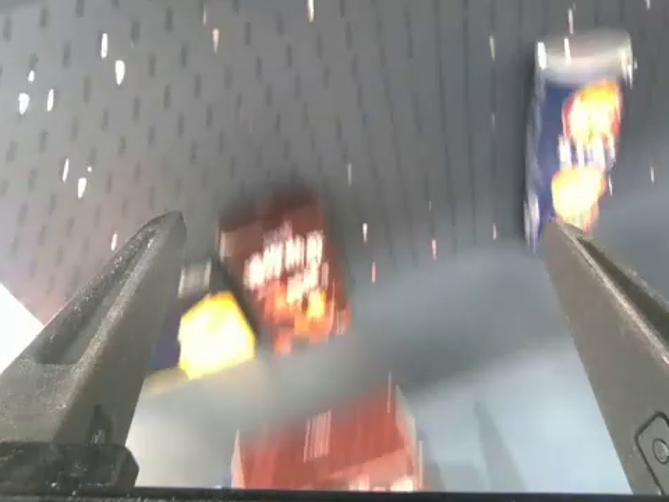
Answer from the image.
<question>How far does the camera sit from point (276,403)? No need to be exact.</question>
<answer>42 centimeters, roughly.</answer>
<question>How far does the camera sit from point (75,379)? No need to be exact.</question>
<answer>7 centimeters, roughly.</answer>
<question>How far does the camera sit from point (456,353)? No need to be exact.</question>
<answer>43 centimeters, roughly.</answer>
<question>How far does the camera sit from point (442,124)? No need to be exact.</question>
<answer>43 centimeters, roughly.</answer>
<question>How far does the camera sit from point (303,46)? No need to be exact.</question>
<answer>35 centimeters, roughly.</answer>
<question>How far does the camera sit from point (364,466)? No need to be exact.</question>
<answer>33 centimeters, roughly.</answer>
